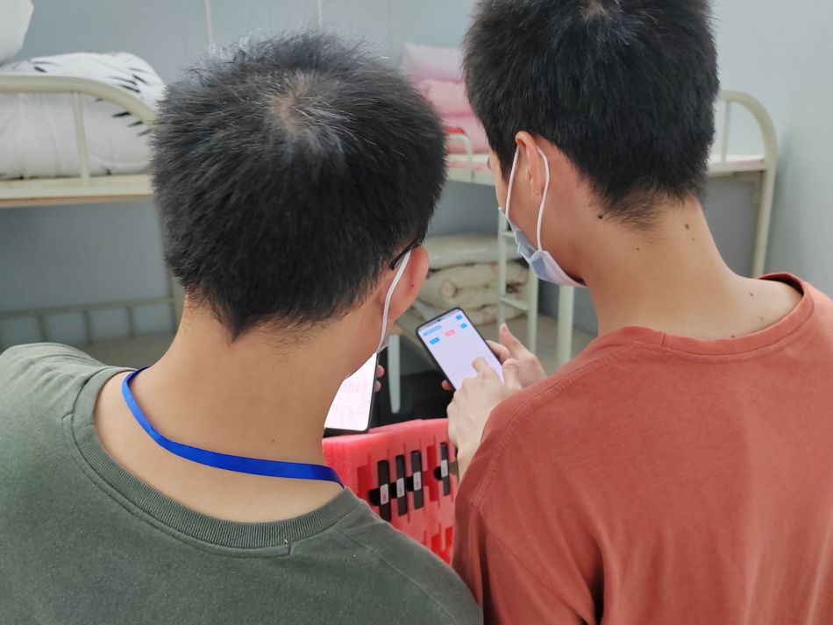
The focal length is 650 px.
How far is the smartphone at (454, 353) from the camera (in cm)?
87.1
